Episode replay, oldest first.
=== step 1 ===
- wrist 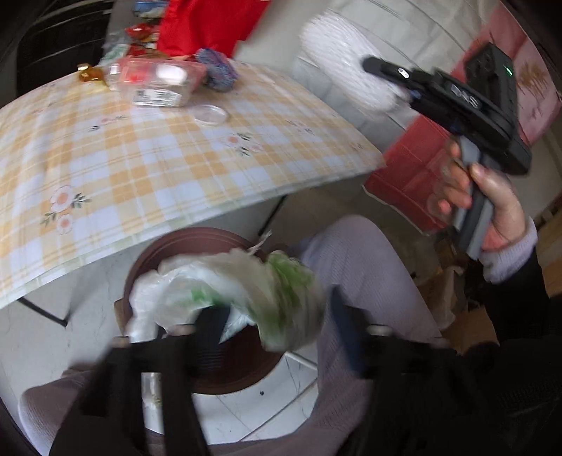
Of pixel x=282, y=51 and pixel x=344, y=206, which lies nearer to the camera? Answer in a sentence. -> Pixel x=282, y=51 is nearer the lens.
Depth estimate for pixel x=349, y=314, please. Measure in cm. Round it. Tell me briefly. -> 9 cm, roughly.
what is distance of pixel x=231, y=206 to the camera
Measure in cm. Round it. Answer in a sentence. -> The depth is 26 cm.
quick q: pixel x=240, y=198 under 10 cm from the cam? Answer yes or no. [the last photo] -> No
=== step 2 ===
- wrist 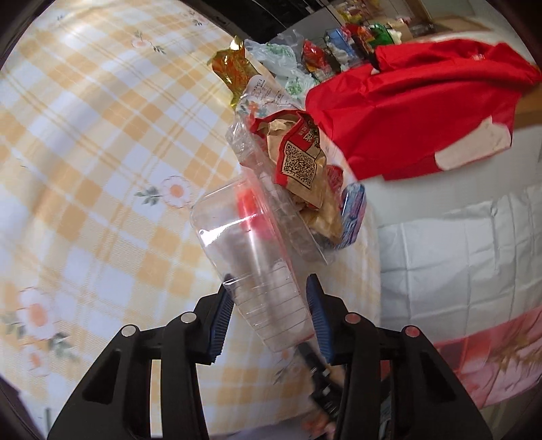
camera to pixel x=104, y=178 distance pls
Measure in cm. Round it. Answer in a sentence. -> It's about 12 cm away.
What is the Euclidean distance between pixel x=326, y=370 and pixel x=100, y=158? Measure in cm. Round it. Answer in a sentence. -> My estimate is 30 cm.
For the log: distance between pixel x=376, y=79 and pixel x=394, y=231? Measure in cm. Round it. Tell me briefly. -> Roughly 61 cm in a straight line.
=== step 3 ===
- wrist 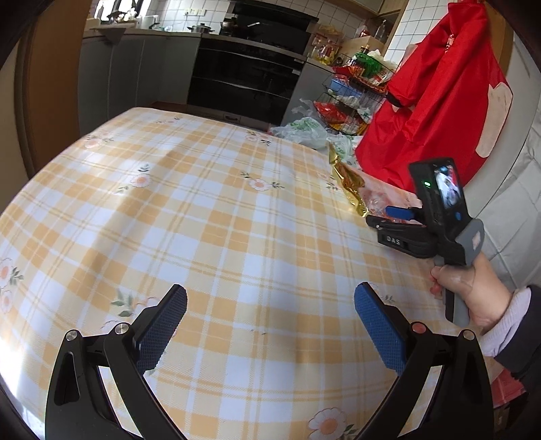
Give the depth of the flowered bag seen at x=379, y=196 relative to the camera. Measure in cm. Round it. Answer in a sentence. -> It's 36 cm away.
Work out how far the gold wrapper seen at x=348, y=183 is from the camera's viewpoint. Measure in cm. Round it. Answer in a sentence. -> I'd say 32 cm.
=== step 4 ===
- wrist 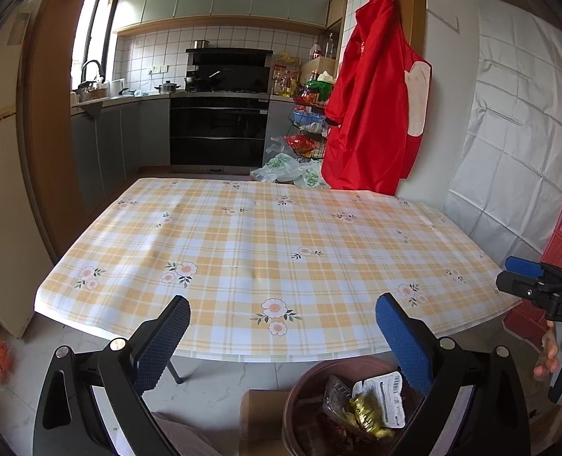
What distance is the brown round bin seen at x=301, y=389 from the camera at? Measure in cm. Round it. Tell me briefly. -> 33 cm or so.
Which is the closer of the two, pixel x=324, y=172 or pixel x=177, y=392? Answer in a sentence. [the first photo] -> Pixel x=177, y=392 is closer to the camera.
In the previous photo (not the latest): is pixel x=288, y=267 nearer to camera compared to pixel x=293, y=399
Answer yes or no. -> No
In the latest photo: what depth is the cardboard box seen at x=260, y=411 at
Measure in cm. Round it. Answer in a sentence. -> It's about 46 cm away.
